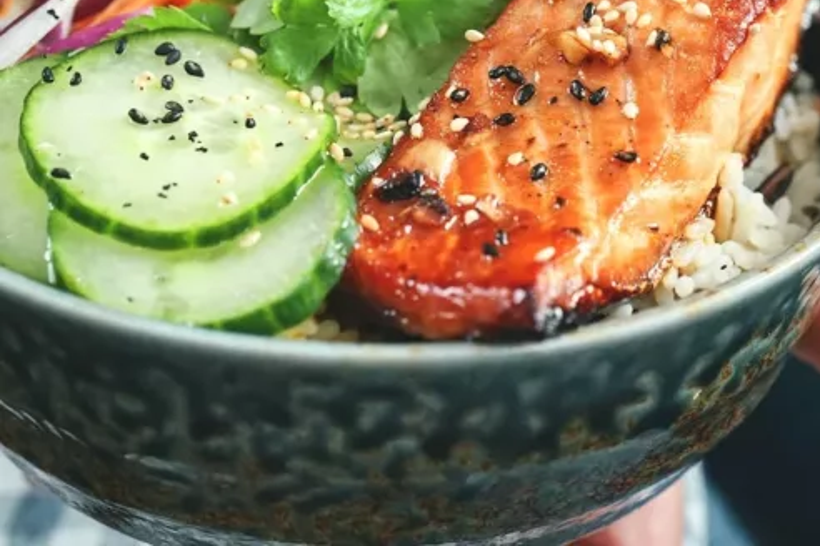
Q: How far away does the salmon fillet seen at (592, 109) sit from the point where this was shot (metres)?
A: The salmon fillet seen at (592, 109) lies at roughly 0.315 metres from the camera.
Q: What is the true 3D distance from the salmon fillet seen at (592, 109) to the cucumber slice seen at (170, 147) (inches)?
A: A string stretched from the salmon fillet seen at (592, 109) to the cucumber slice seen at (170, 147) would measure 2.7 inches.
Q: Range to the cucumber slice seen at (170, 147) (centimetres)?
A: From the lens, the cucumber slice seen at (170, 147) is about 29.6 centimetres away.
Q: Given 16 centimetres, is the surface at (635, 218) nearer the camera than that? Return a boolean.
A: False
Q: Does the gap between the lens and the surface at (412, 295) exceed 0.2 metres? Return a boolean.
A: True
